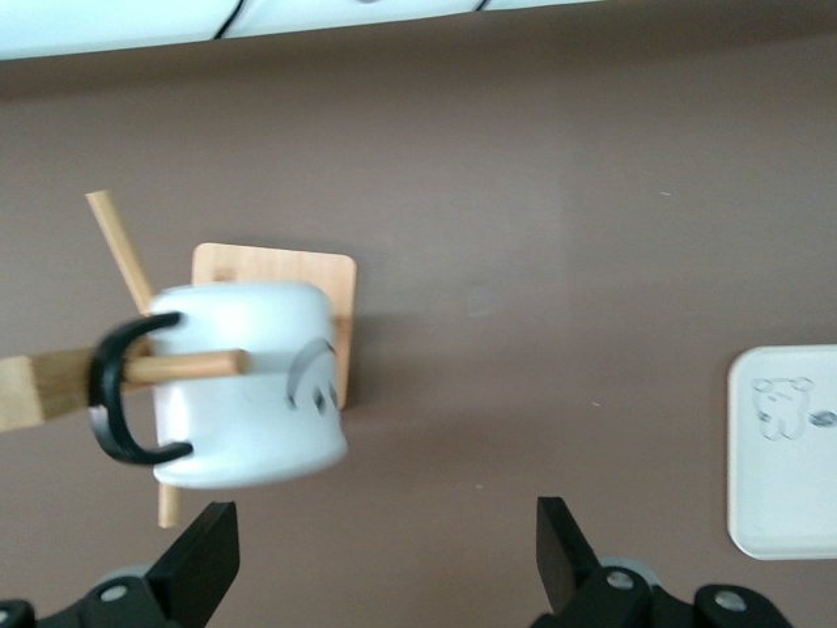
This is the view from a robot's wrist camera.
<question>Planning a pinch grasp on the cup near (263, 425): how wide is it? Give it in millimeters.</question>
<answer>105 mm</answer>
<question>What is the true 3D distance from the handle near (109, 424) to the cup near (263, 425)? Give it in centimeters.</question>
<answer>6.0 cm</answer>
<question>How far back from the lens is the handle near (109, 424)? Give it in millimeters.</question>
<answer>195 mm</answer>
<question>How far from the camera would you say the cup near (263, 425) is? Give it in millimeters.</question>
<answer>227 mm</answer>
